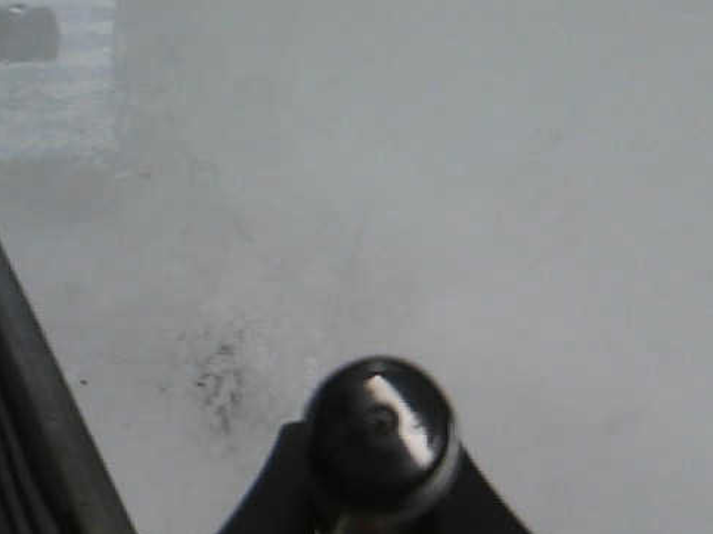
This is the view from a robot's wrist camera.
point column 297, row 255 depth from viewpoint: 36 centimeters
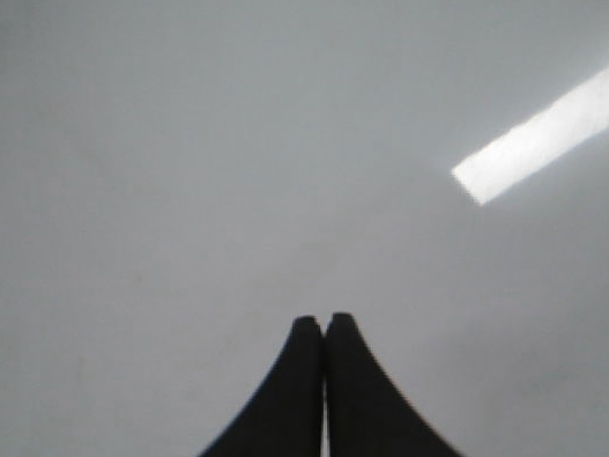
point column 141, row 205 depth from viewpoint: 35 centimeters
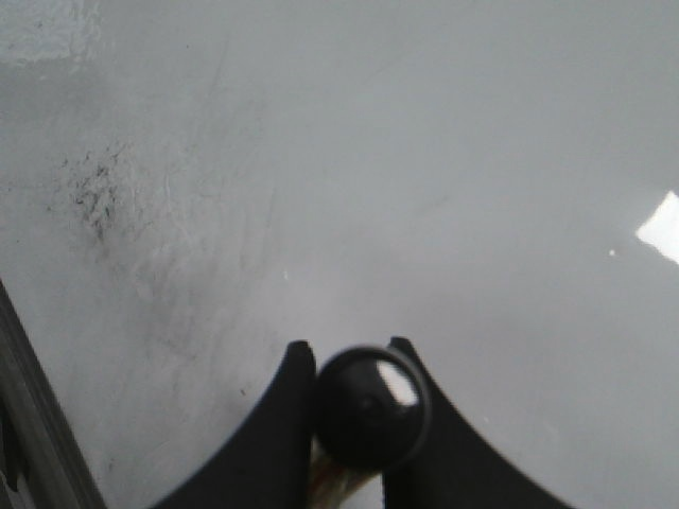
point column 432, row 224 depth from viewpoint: 22 centimeters
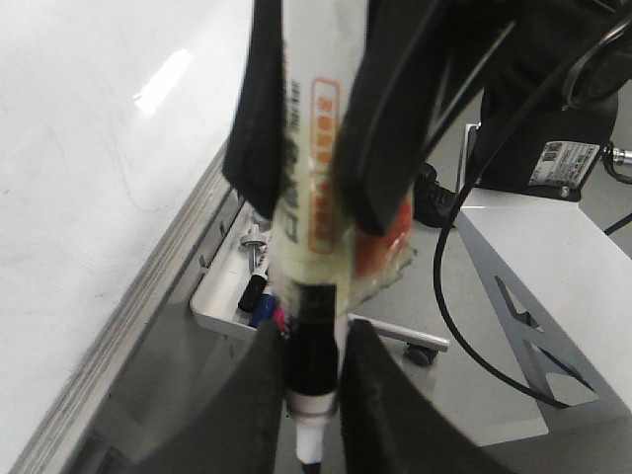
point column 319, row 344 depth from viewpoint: 9 centimeters
